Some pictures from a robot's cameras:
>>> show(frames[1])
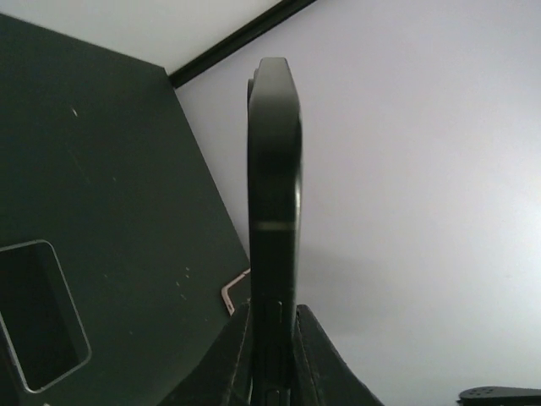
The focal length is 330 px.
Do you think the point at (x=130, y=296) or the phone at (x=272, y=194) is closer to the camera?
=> The phone at (x=272, y=194).
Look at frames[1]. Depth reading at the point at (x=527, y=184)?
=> About 64.0 cm.
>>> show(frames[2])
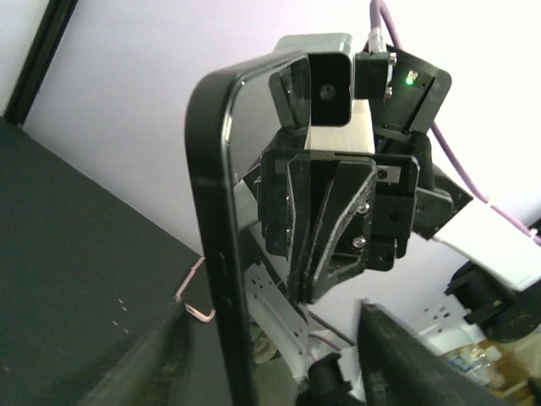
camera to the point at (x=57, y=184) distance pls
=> About 61.1 cm.
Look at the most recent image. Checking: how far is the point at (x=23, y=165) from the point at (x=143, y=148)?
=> About 21.8 cm.
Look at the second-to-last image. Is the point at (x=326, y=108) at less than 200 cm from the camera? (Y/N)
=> Y.
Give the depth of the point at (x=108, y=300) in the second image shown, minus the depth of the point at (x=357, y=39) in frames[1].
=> -18.5 cm.
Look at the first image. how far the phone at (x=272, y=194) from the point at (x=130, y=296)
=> About 46.7 cm.
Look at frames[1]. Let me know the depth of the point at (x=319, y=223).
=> About 78.9 cm.
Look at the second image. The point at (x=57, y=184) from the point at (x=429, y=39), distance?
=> About 72.4 cm.
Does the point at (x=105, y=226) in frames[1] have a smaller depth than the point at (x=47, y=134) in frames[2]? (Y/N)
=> Y.
